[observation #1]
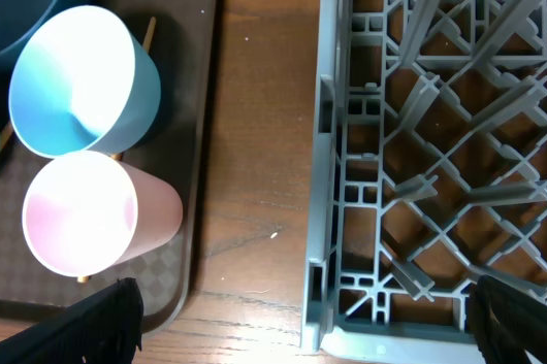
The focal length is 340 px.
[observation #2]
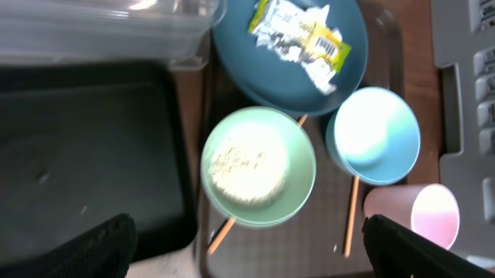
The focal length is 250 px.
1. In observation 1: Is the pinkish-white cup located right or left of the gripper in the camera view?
left
